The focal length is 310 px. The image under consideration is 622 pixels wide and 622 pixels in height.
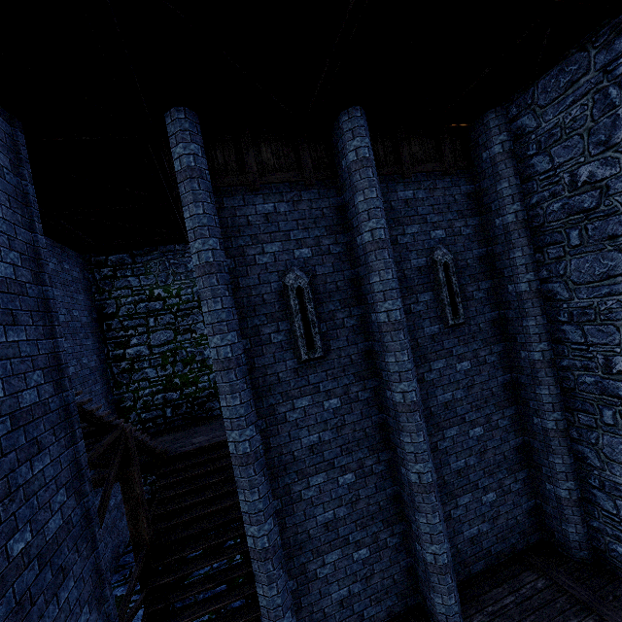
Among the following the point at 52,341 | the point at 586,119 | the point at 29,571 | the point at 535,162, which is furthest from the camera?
the point at 535,162

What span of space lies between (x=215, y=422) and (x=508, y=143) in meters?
11.9

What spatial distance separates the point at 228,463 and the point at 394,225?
7624 millimetres

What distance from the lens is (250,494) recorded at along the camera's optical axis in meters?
4.78

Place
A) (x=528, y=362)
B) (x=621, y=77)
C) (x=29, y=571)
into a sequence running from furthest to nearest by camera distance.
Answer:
(x=528, y=362) > (x=621, y=77) > (x=29, y=571)

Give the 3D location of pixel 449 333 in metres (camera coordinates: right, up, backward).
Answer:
(3.07, -0.51, -6.90)

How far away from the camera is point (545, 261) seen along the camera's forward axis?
6.43 m

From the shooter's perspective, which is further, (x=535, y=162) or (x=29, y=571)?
(x=535, y=162)

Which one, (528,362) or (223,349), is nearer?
(223,349)

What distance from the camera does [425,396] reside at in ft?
21.8

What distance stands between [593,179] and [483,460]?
5935mm

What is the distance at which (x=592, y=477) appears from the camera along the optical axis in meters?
6.34

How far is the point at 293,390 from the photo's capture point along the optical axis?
5.89 meters

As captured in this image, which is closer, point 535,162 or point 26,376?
point 26,376

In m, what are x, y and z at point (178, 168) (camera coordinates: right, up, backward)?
(-2.07, 2.22, -4.86)

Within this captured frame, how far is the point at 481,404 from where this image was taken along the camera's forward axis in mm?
7031

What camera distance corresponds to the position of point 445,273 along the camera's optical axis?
271 inches

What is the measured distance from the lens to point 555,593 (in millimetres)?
6094

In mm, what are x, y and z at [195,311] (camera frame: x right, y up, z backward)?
(-4559, -19, -12312)

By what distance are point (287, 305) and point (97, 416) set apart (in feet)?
13.0

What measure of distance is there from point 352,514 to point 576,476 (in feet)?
16.0

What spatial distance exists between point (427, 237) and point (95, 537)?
25.5 feet

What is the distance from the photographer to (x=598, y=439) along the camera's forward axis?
6.10 meters
